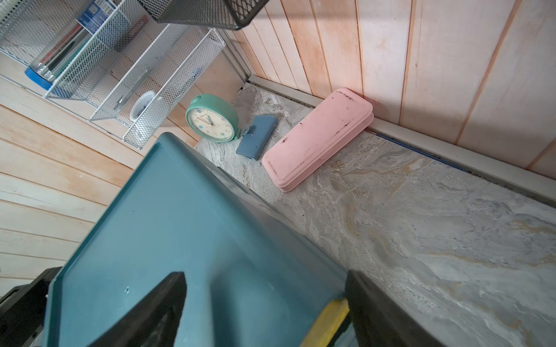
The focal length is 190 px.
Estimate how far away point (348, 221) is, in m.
0.290
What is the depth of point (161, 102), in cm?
46.2
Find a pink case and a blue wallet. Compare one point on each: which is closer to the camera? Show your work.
Pink case: at (319, 135), depth: about 35.0 cm
Blue wallet: at (257, 136), depth: about 46.4 cm
Comparison: 35.0 < 46.4
Closer: pink case
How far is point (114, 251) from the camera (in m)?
0.161
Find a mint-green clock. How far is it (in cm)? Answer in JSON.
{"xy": [210, 121], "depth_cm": 47.4}
